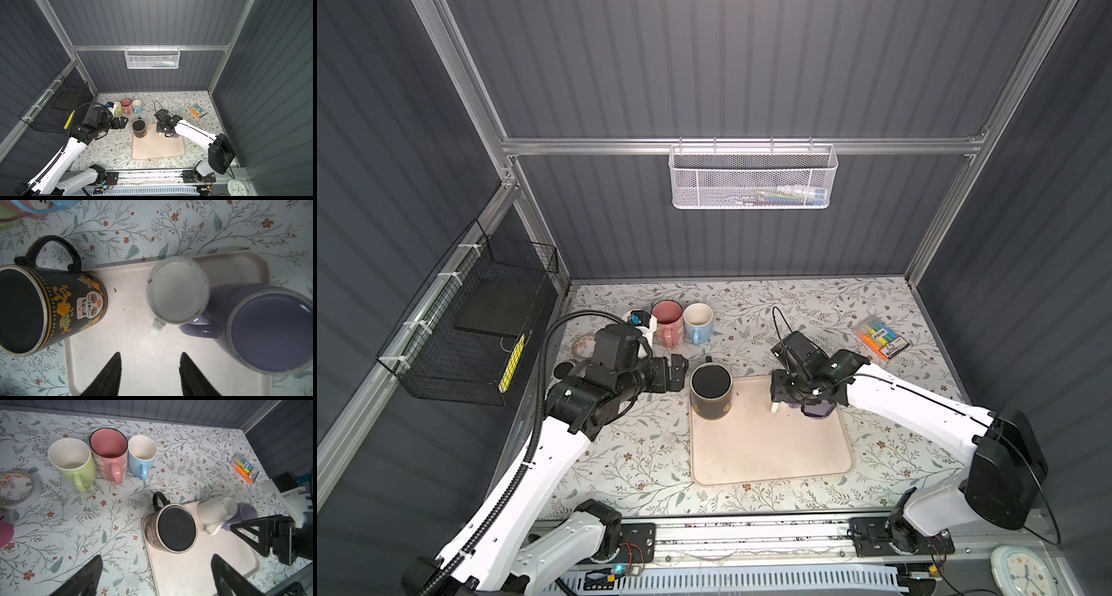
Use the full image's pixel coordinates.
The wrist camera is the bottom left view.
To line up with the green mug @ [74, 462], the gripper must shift left.
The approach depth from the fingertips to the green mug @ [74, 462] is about 263 millimeters.
